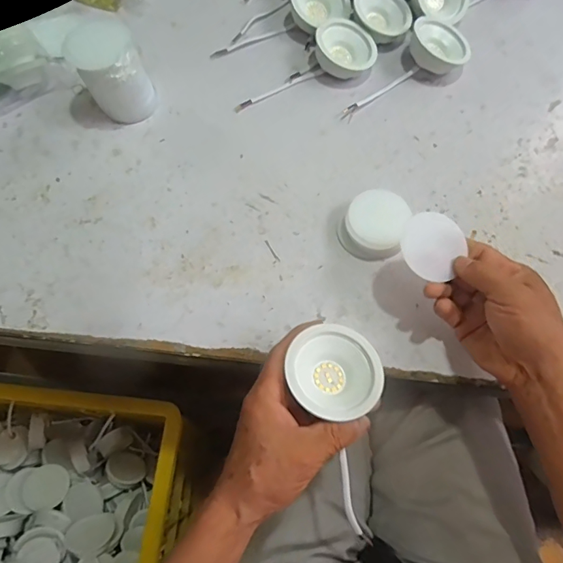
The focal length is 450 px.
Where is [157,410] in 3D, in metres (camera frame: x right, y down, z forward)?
(-0.184, 0.191, 0.673)

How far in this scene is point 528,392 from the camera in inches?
13.01

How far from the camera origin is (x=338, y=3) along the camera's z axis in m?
0.534

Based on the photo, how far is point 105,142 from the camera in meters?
0.478

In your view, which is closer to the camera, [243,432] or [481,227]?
[243,432]

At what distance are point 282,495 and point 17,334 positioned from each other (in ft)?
0.895

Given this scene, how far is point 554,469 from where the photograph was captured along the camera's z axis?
324 mm

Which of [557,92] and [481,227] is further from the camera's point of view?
[557,92]

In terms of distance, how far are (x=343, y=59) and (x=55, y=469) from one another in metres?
0.784

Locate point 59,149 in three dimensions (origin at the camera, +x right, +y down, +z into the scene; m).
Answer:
(-0.231, -0.138, 0.473)

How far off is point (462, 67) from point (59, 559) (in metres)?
0.880

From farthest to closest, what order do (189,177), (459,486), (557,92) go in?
(557,92) > (189,177) > (459,486)

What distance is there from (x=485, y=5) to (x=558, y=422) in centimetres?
51.6

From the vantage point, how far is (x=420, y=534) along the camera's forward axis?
1.346 ft

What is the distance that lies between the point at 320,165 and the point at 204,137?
127 millimetres

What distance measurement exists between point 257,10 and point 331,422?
49.7 cm

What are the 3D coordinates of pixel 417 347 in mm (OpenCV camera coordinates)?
(121, 59, 404)

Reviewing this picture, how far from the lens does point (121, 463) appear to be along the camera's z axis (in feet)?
2.733

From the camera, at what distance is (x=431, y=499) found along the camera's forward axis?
0.416 metres

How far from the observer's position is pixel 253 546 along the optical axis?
401 mm

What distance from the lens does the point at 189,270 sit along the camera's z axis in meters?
0.428

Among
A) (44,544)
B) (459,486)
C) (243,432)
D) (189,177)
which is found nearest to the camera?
(243,432)

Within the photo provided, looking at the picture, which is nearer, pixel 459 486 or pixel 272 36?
pixel 459 486
